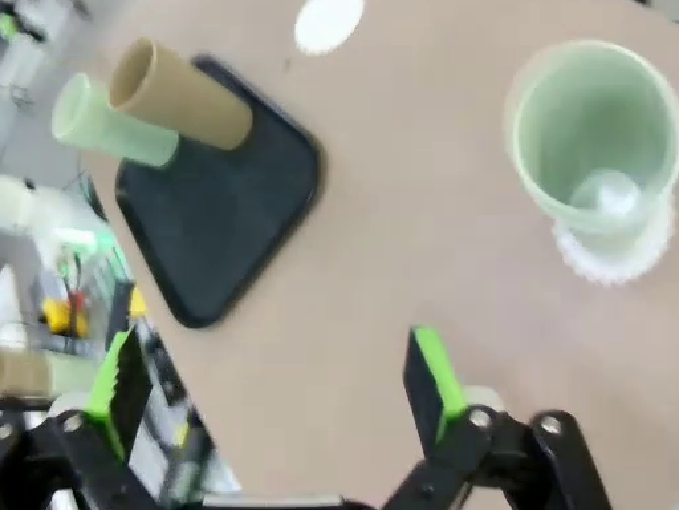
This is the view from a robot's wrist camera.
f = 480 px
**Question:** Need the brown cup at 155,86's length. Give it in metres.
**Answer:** 0.170 m

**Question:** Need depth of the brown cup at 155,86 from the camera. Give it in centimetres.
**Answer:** 45.7 cm

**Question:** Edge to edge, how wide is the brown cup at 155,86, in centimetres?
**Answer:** 6.9 cm

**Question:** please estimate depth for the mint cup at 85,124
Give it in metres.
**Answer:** 0.548 m

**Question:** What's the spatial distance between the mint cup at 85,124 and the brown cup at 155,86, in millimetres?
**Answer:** 144 mm

